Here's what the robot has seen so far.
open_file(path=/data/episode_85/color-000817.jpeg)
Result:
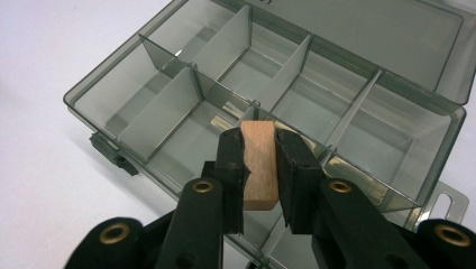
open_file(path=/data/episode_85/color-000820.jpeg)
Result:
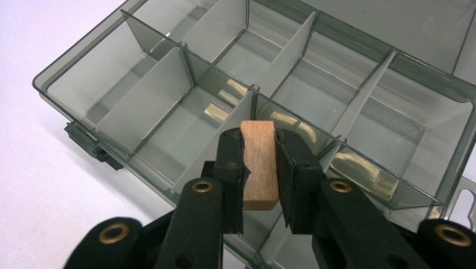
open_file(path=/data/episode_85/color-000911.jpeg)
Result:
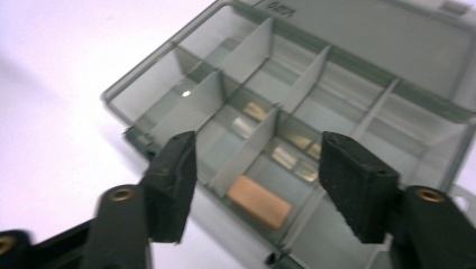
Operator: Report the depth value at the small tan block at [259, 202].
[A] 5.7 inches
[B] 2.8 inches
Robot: A
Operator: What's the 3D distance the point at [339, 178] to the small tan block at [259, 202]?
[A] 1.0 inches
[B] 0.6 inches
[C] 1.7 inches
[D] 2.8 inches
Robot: D
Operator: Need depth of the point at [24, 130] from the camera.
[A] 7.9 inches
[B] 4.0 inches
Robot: A
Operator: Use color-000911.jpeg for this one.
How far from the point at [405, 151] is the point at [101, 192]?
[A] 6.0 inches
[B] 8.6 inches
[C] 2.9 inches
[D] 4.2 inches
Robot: B
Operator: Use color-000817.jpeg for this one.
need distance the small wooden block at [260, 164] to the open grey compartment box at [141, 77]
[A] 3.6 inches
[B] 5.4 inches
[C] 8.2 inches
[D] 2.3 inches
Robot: B
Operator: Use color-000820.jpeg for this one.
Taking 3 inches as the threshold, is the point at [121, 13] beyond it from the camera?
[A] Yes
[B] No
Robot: A
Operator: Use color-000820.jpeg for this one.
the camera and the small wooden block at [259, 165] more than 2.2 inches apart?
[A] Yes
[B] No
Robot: A
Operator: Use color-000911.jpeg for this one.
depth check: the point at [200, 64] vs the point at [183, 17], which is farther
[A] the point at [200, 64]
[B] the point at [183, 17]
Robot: B
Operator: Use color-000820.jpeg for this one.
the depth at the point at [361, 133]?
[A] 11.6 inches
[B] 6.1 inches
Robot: B
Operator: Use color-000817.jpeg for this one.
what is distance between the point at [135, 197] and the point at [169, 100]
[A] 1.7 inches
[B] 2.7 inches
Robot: B
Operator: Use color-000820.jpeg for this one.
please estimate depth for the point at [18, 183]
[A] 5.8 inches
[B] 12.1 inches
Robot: A
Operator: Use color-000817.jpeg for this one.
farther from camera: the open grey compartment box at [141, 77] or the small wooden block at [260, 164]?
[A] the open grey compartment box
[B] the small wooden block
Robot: A
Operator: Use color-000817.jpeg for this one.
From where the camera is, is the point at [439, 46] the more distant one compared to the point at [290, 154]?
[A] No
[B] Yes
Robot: B
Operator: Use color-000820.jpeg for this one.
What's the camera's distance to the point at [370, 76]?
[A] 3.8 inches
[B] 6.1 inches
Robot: B
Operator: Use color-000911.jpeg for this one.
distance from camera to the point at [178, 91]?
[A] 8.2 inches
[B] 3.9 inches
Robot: A
